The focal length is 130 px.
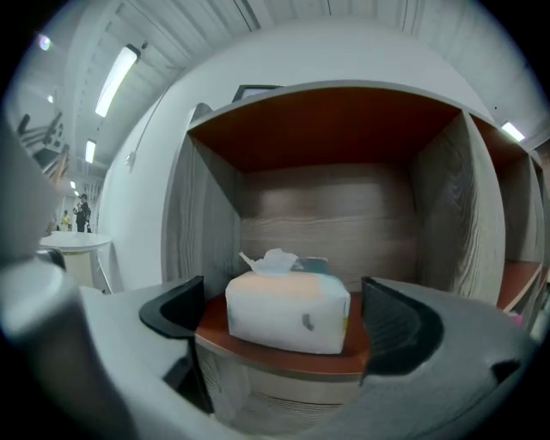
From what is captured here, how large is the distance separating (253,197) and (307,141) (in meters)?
0.128

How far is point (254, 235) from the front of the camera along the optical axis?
221 mm

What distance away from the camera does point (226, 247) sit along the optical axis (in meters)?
0.191

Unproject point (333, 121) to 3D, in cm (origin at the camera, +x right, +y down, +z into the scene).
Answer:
(6.2, -10.4, 11.5)

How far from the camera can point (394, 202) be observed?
0.526 ft

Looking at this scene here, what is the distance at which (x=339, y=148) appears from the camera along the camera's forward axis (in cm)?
16.0

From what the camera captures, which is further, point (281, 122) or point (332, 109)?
point (281, 122)

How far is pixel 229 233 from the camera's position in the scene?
19.9 cm

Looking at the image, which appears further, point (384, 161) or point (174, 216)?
point (384, 161)

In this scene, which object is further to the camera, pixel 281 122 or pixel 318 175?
pixel 318 175

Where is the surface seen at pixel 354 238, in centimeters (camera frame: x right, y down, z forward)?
(11.9, 3.2, 17.8)

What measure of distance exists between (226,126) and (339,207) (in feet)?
0.619

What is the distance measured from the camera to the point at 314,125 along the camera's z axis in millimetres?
124

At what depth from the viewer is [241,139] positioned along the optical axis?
150 mm

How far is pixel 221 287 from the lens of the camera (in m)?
0.170

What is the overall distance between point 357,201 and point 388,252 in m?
0.094

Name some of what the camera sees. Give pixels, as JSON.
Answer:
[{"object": "pack", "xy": [288, 314]}]

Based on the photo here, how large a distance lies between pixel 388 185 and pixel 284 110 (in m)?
0.190
